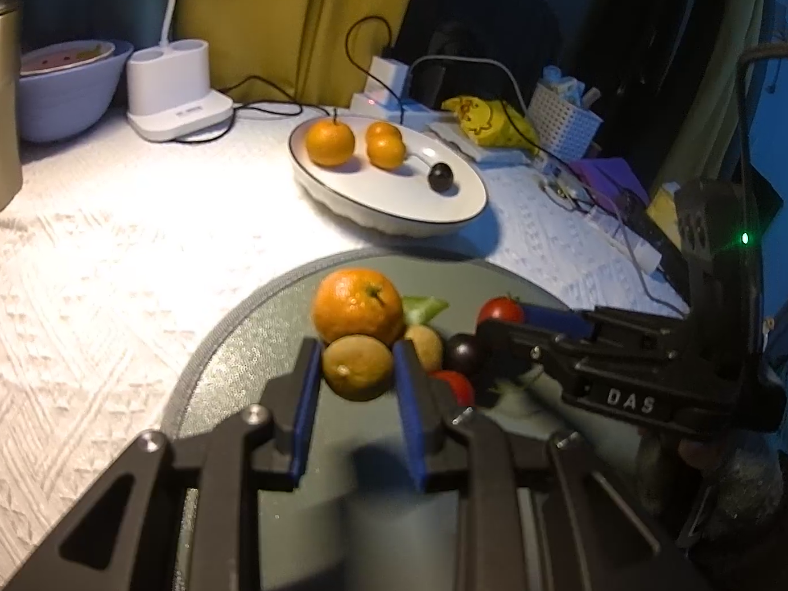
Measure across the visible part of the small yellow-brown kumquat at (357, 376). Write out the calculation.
True span ≈ 2.3 cm
Edges: (357, 335), (357, 401)
Apparent span = 401 − 335 = 66 px
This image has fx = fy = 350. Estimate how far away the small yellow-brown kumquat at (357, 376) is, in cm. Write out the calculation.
Distance = focal length × true span / apparent span = 350 × 2.3 / 66 = 12.2 cm
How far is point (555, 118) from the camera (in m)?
0.445
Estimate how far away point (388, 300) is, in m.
0.159
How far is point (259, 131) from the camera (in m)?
0.331
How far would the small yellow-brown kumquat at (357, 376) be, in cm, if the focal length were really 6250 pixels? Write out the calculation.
Distance = focal length × true span / apparent span = 6250 × 2.3 / 66 = 217.8 cm
